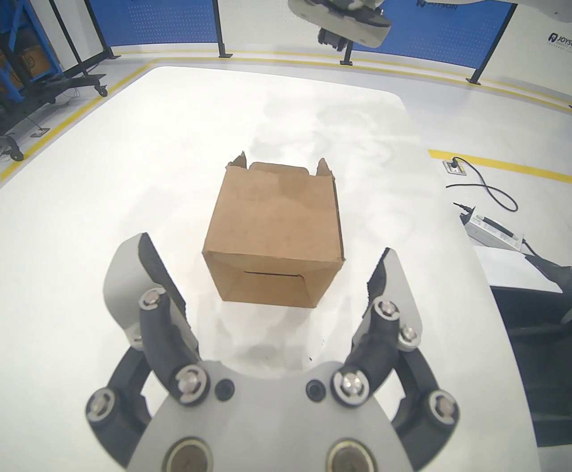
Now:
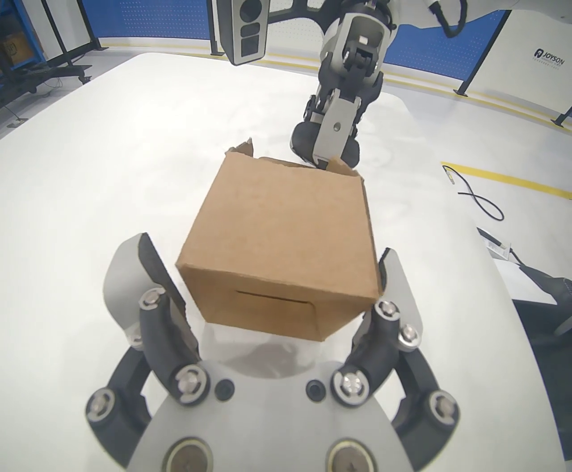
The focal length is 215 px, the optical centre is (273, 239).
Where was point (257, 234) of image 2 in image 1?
[251, 222]
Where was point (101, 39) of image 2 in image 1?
[113, 48]
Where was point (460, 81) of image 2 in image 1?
[472, 69]
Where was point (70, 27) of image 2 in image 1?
[83, 37]
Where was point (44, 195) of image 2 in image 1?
[86, 199]
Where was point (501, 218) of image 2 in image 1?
[515, 209]
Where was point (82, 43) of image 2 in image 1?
[95, 53]
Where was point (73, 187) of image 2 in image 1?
[108, 192]
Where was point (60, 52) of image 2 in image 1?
[75, 62]
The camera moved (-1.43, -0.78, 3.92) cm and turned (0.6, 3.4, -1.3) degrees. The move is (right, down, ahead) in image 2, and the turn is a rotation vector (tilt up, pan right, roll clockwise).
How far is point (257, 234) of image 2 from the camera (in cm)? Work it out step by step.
Same point in image 1: (251, 222)
Lens distortion: small
Corrected for the turn = (251, 222) rotated by (-0.6, -3.4, 1.3) degrees = (238, 223)
Disparity in x = 238 − 257 = -19 px
Pixels from centre = 238 − 273 = -35 px
Depth = (focal length × move right − pixels from centre × move ahead) / disparity = (215 × (-1.43) − (-35) × 3.92) / (-19) = (-307.45 − (-137.2)) / (-19) = -170.25 / (-19) = 9.0 cm
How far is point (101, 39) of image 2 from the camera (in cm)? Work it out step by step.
Same point in image 1: (113, 48)
Lens distortion: too large to triangulate
Estimated depth ≈ 235.4 cm
